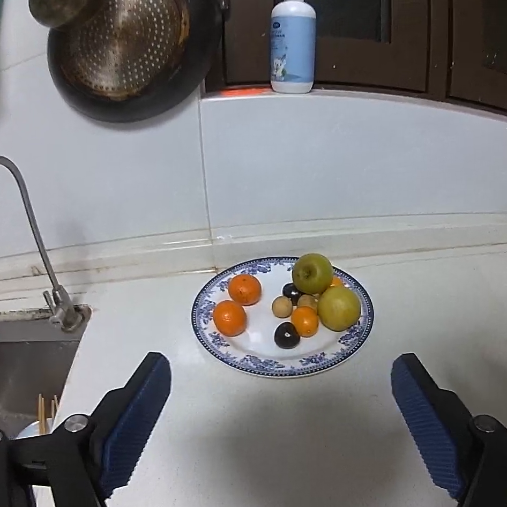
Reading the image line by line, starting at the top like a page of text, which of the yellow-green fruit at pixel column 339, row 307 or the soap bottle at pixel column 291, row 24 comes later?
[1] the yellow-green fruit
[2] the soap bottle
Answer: 1
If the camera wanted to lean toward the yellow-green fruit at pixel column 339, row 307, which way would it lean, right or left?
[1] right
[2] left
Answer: 1
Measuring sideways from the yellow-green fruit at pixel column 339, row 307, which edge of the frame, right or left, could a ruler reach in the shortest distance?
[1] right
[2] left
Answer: 1
